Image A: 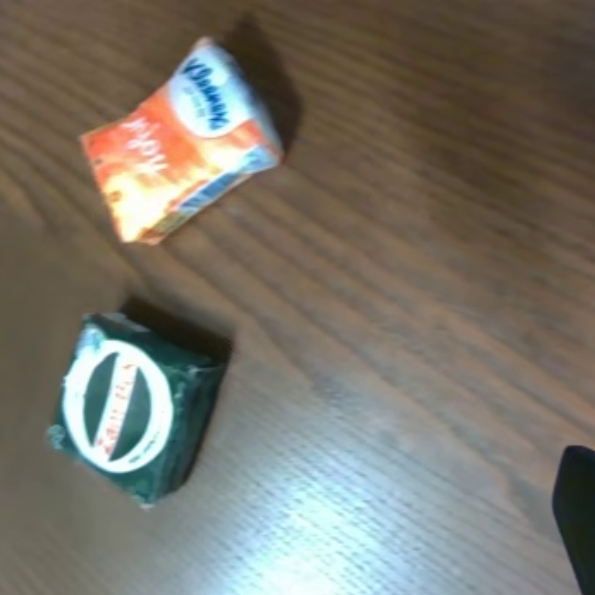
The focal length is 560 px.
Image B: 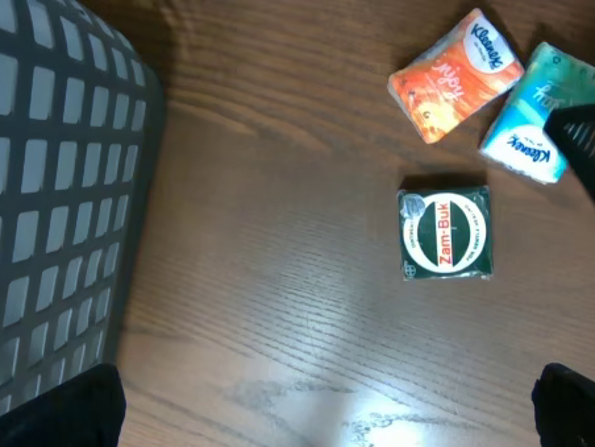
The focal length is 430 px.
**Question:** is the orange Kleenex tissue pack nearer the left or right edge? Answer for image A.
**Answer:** left

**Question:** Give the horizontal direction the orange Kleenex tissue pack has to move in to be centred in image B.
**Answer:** left

